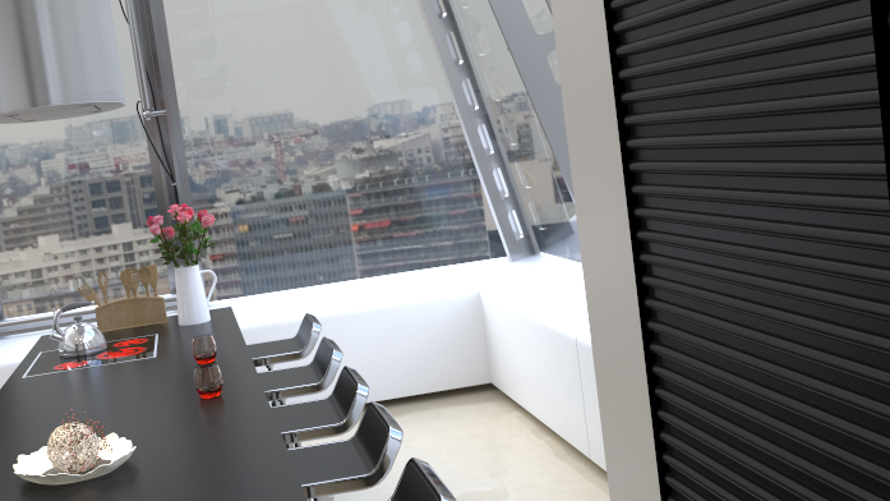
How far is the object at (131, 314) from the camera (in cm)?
580.5
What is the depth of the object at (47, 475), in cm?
311.3
